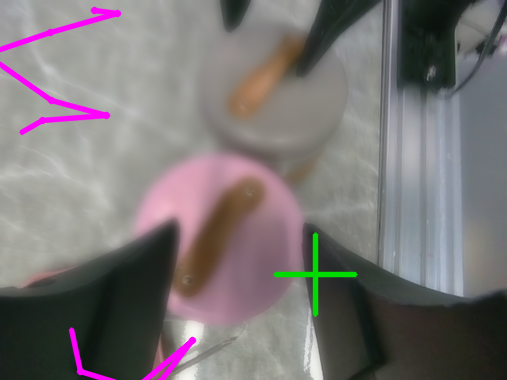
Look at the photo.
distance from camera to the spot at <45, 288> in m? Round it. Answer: 0.07
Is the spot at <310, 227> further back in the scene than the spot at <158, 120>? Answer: No.
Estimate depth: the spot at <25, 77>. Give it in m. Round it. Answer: 0.40
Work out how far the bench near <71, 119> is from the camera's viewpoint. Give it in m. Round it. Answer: 0.38
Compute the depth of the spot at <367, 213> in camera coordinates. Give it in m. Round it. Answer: 0.35
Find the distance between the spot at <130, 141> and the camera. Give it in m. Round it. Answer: 0.38
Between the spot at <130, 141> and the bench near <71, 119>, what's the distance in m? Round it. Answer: 0.08
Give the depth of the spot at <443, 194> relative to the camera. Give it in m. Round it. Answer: 0.36
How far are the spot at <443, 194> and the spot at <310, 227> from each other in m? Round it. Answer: 0.30
